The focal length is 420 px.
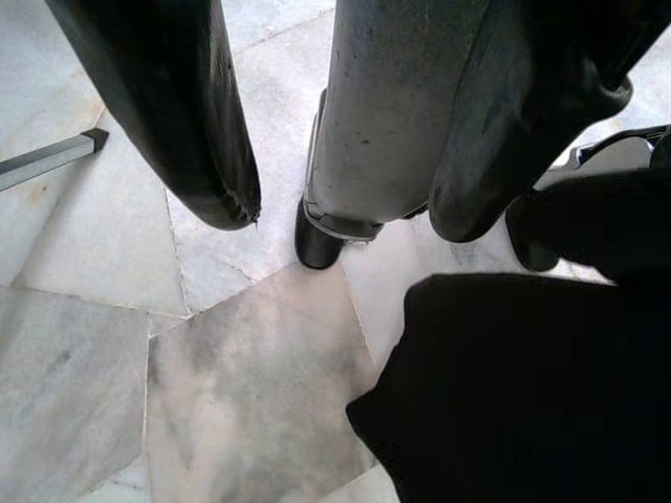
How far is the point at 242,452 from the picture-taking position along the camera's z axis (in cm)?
58.0

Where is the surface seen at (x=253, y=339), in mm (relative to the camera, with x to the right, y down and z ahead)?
(-115, 112, 592)

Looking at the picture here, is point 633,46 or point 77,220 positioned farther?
point 77,220

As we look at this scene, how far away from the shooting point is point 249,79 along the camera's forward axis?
61.9 centimetres

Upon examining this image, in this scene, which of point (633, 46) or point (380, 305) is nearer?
point (633, 46)

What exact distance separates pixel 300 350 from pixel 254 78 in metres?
0.409

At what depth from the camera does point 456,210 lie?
0.303 ft

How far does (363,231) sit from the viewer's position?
379 millimetres

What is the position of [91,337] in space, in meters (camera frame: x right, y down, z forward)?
(-0.336, 0.108, 0.574)

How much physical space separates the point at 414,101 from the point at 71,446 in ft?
2.157

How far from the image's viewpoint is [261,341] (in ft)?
1.944

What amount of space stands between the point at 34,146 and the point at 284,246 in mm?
385

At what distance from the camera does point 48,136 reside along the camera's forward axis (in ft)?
1.944

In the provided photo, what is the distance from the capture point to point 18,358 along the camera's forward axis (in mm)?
565

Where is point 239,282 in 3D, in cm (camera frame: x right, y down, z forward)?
(-13.5, 3.2, 59.6)

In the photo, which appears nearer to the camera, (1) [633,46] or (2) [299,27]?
(1) [633,46]

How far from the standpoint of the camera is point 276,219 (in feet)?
1.992

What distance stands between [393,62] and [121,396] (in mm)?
608

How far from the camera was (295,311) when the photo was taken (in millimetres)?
597

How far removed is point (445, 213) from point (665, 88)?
80.2 centimetres

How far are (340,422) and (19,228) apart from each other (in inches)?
20.73
